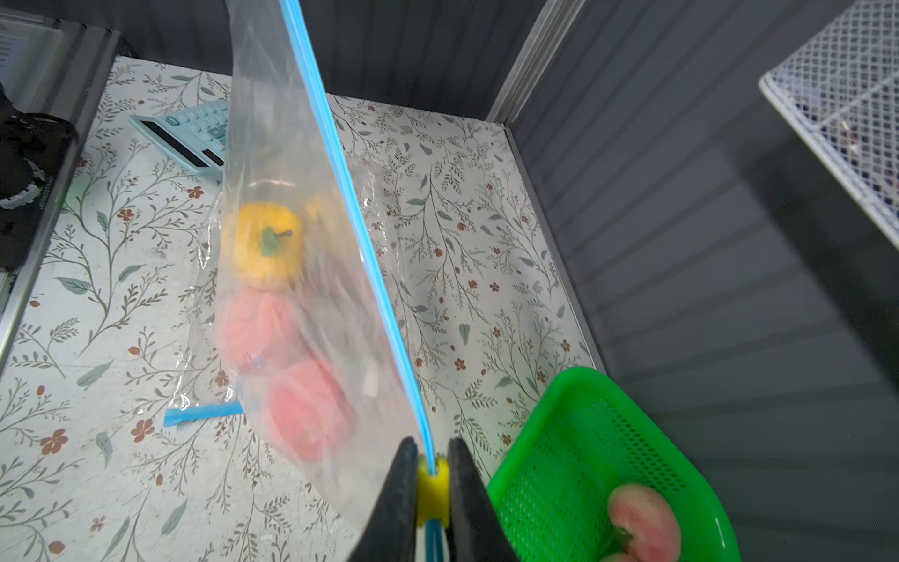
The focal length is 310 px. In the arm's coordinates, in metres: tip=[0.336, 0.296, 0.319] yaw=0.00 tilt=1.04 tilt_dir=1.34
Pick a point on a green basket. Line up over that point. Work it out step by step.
Green basket: at (588, 446)
Going straight down, the gripper lands at: (335, 470)
Error right in the picture ≈ 0.326 m
Error up in the picture ≈ 0.030 m
Picture right, in the arm's axes = (cos(yaw), sin(yaw)) = (cos(0.00), sin(0.00)) = (1.000, 0.000)
Picture up, in the arm's axes = (-sin(yaw), cos(yaw)) = (0.000, 1.000)
Move = error right · picture right + error up · picture up = 0.326 · (1.000, 0.000) + 0.030 · (0.000, 1.000) = (0.326, 0.030) m
Goal = tip + move = (0.336, 0.296) + (0.326, 0.030) = (0.662, 0.326) m
Distance to move = √(0.326² + 0.030²) = 0.327 m
Lined up already (within 0.02 m)? 0.327 ≥ 0.02, so no
